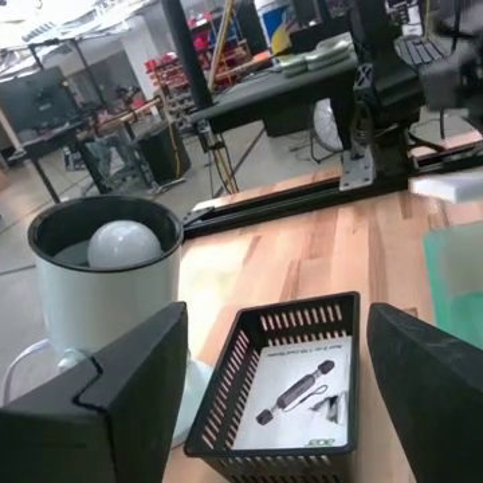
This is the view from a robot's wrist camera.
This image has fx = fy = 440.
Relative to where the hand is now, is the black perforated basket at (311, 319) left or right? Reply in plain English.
With the gripper as reference, the black perforated basket at (311, 319) sits to the right.
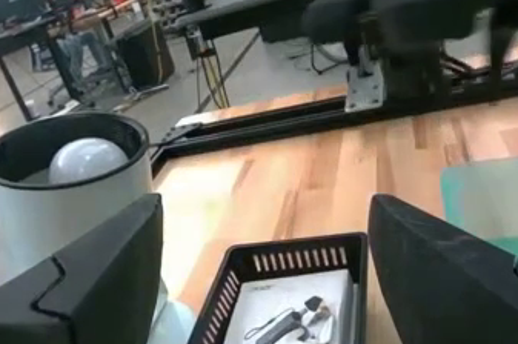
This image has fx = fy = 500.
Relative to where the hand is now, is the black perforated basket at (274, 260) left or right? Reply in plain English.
With the gripper as reference, the black perforated basket at (274, 260) sits to the right.
